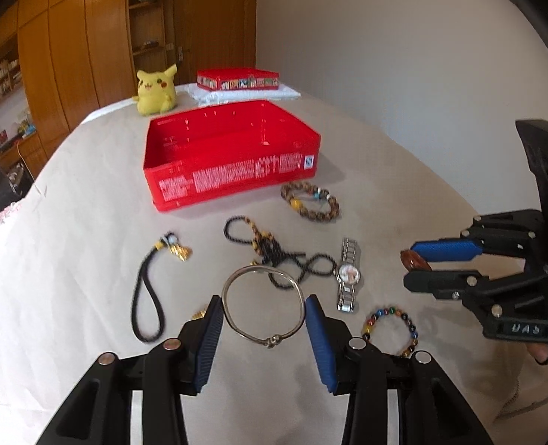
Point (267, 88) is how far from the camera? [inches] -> Close to 28.5 inches.
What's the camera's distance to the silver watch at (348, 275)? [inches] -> It's about 8.7 inches away.
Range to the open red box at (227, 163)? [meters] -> The camera is 0.273 meters from the open red box at (227, 163).
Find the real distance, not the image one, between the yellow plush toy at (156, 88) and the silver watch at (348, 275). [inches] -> It's about 26.5 inches.
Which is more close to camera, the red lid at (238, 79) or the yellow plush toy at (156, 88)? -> Pretty sure it's the yellow plush toy.
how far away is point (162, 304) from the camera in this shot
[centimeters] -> Somewhere near 19.1 centimeters.
